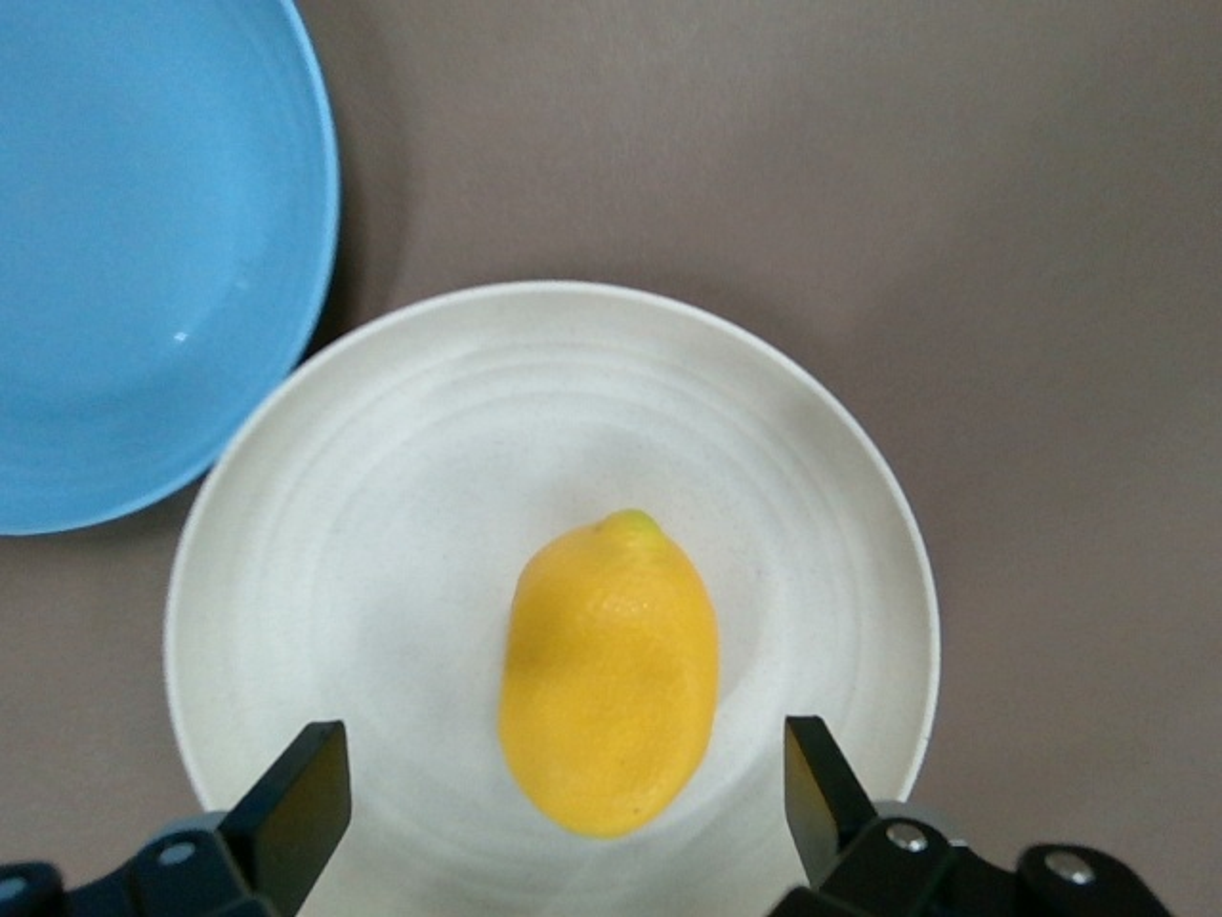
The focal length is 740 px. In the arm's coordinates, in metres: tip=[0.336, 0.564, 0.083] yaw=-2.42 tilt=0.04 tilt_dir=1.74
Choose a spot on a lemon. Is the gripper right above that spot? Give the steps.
Lemon: pixel (608, 673)
Where the gripper would land: (575, 673)
Error right in the image ≈ 0.009 m
Error up in the image ≈ -0.001 m
Image right, in the arm's axes = (cos(yaw), sin(yaw)) = (cos(-2.42), sin(-2.42)) = (-0.751, -0.661)
Image up, in the arm's axes = (-sin(yaw), cos(yaw)) = (0.661, -0.751)
Move = error right · image right + error up · image up = 0.009 · (-0.751, -0.661) + (-0.001) · (0.661, -0.751) = (-0.007, -0.005) m
New position = tip + move = (0.336, 0.564) + (-0.007, -0.005) = (0.329, 0.559) m
Length of the move = √((-0.007)² + (-0.005)²) = 0.009 m
Lined up (within 0.02 m)? 0.009 < 0.02, so yes
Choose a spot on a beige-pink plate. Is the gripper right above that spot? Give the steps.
Beige-pink plate: pixel (384, 497)
Where the gripper would land: (575, 673)
Error right in the image ≈ -0.063 m
Error up in the image ≈ 0.038 m
Image right, in the arm's axes = (cos(yaw), sin(yaw)) = (cos(-2.42), sin(-2.42)) = (-0.751, -0.661)
Image up, in the arm's axes = (-sin(yaw), cos(yaw)) = (0.661, -0.751)
Move = error right · image right + error up · image up = -0.063 · (-0.751, -0.661) + 0.038 · (0.661, -0.751) = (0.072, 0.013) m
New position = tip + move = (0.336, 0.564) + (0.072, 0.013) = (0.408, 0.577) m
Length of the move = √(0.072² + 0.013²) = 0.073 m
Lined up (within 0.02 m)? 0.073 ≥ 0.02, so no
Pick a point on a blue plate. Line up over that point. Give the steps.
Blue plate: pixel (134, 251)
Where the gripper would land: (575, 673)
Error right in the image ≈ -0.136 m
Error up in the image ≈ 0.115 m
Image right, in the arm's axes = (cos(yaw), sin(yaw)) = (cos(-2.42), sin(-2.42)) = (-0.751, -0.661)
Image up, in the arm's axes = (-sin(yaw), cos(yaw)) = (0.661, -0.751)
Move = error right · image right + error up · image up = -0.136 · (-0.751, -0.661) + 0.115 · (0.661, -0.751) = (0.178, 0.004) m
New position = tip + move = (0.336, 0.564) + (0.178, 0.004) = (0.514, 0.568) m
Length of the move = √(0.178² + 0.004²) = 0.178 m
Lined up before the move (within 0.02 m)? 0.178 ≥ 0.02, so no
